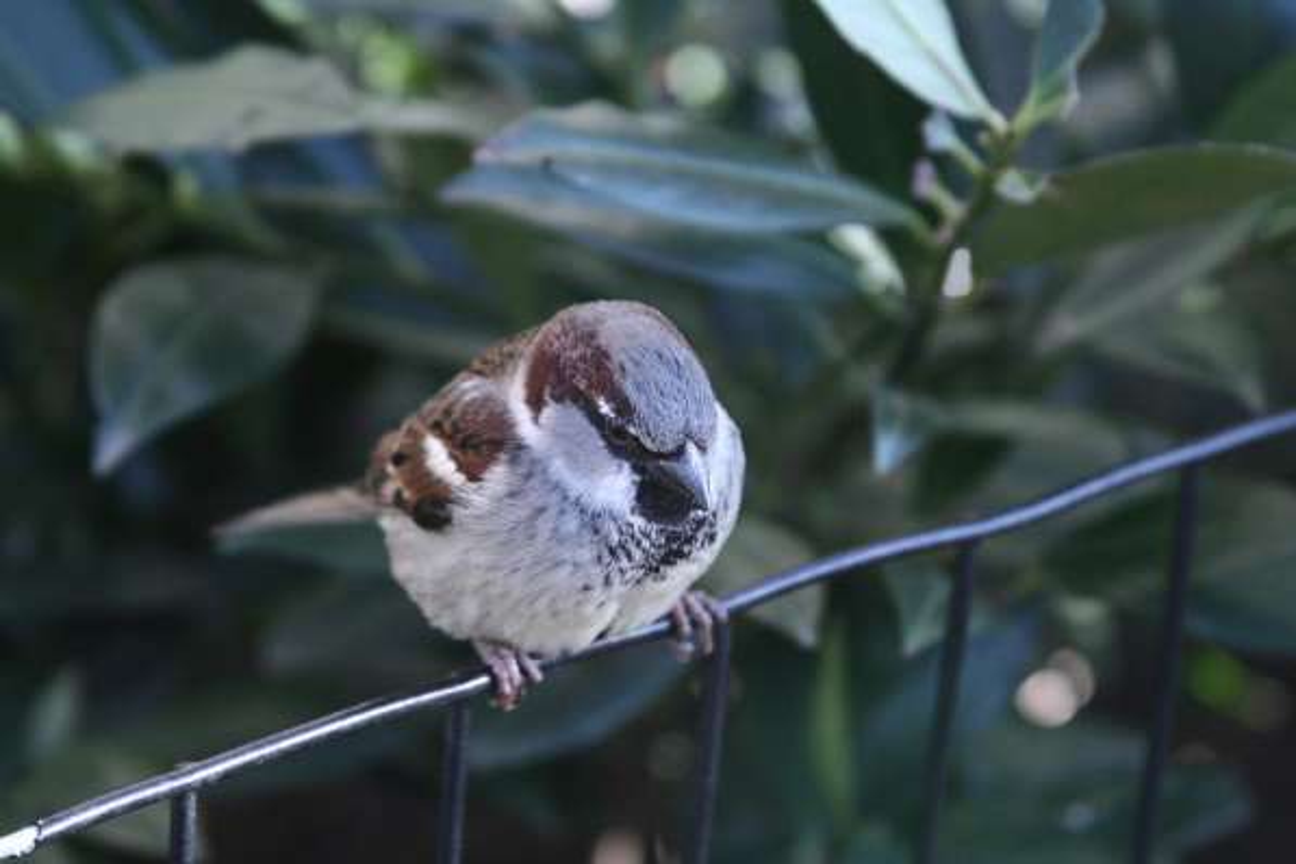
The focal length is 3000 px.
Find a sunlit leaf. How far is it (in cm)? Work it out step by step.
Pixel: (255, 107)
Endpoints: (64, 120), (489, 120)
Size in pixels = 489 - 64 = 425 px
True size: about 9.9 cm
Depth = focal length * true size / size in pixels = 3000 * 9.9 / 425 = 69.9 cm
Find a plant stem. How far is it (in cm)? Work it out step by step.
Pixel: (945, 255)
Endpoints: (891, 383), (1010, 129)
Size in pixels = sqrt((1010 - 891)^2 + (383 - 129)^2) = 280 px
True size: about 6.6 cm
Depth = focal length * true size / size in pixels = 3000 * 6.6 / 280 = 70.7 cm
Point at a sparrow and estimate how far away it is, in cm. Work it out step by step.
Pixel: (563, 493)
Endpoints: (420, 606), (706, 376)
Size in pixels = sqrt((706 - 420)^2 + (606 - 376)^2) = 367 px
True size: about 7.8 cm
Depth = focal length * true size / size in pixels = 3000 * 7.8 / 367 = 63.8 cm
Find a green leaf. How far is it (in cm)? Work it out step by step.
Pixel: (661, 174)
Endpoints: (478, 153), (912, 213)
Size in pixels = sqrt((912 - 478)^2 + (213 - 153)^2) = 438 px
True size: about 9.7 cm
Depth = focal length * true size / size in pixels = 3000 * 9.7 / 438 = 66.4 cm
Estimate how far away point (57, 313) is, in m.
0.846
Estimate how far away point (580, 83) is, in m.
0.844
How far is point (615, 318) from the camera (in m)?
0.615
